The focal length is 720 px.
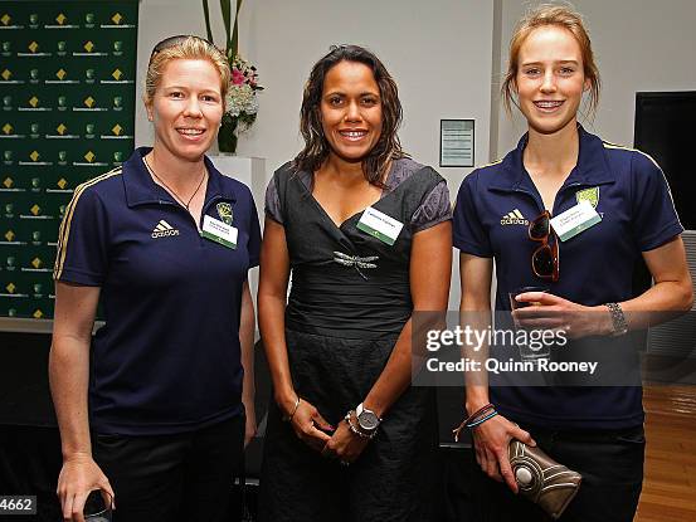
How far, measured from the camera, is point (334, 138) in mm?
1659

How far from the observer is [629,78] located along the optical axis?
17.2 feet

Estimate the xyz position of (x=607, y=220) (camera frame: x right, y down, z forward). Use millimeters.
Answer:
(528, -82, 1465)

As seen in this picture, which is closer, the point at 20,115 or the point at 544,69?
the point at 544,69

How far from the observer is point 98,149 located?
542 centimetres

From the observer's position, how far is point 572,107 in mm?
1516

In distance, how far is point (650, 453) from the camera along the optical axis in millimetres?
3651

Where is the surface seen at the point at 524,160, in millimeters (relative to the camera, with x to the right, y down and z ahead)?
(394, -225, 1607)

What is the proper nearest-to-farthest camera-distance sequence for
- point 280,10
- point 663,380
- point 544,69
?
point 544,69 < point 663,380 < point 280,10

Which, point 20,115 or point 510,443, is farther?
point 20,115

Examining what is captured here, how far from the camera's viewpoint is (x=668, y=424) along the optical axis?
412 cm

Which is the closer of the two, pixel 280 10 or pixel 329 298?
pixel 329 298

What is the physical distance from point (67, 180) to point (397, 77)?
2.64 meters

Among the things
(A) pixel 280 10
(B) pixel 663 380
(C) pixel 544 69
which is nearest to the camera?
(C) pixel 544 69

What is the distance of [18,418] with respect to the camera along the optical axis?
2600mm

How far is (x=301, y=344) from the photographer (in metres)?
1.69

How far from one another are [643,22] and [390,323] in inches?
176

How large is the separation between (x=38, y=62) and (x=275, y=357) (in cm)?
467

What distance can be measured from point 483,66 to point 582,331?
3.63 meters

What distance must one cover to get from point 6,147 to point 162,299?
4.73 metres

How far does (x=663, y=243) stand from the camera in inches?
58.7

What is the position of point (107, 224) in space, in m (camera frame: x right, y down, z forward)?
(-0.50, -0.08, 1.49)

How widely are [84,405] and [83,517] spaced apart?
9.0 inches
